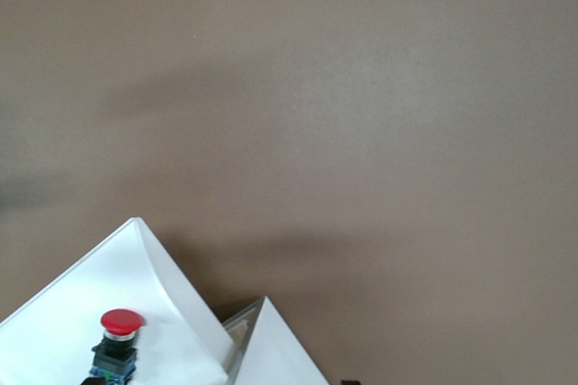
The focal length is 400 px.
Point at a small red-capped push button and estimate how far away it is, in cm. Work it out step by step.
Pixel: (122, 322)
Endpoints: (101, 322), (144, 322)
Size in pixels = 144 - 101 = 43 px
Physical size ≈ 4.0 cm
Distance = focal length × physical size / size in pixels = 400 × 4.0 / 43 = 37.2 cm
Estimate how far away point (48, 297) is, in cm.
40.3
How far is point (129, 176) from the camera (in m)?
0.522
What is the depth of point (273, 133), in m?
0.483
